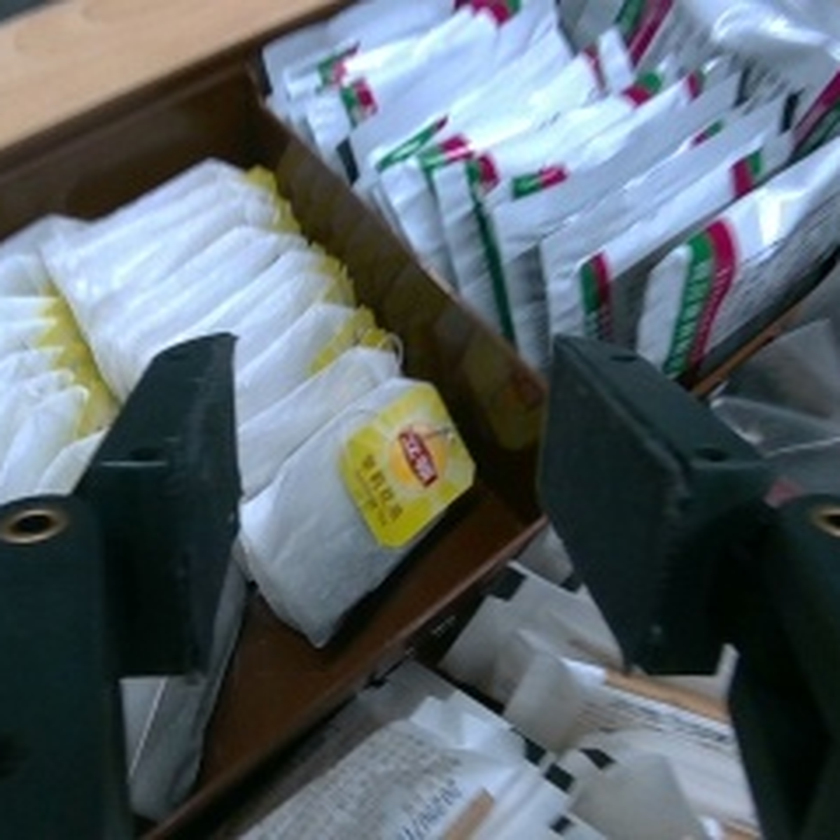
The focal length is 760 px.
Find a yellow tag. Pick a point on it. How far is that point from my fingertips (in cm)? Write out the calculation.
Where the fingertips would meet: at (407, 433), depth ≈ 11.2 cm
Yellow tag: at (404, 460), depth ≈ 17.0 cm
Forward = object depth − fingertip depth = 17.0 − 11.2 = 5.8 cm
Right of the fingertips ≈ 0.4 cm
Down from the fingertips ≈ 0.7 cm
Distance = √(forward² + right² + down²) = √(5.8² + 0.4² + 0.7²) = 5.9 cm
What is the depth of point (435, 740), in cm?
13.4
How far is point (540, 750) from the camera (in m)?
0.128
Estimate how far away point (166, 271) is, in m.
0.173
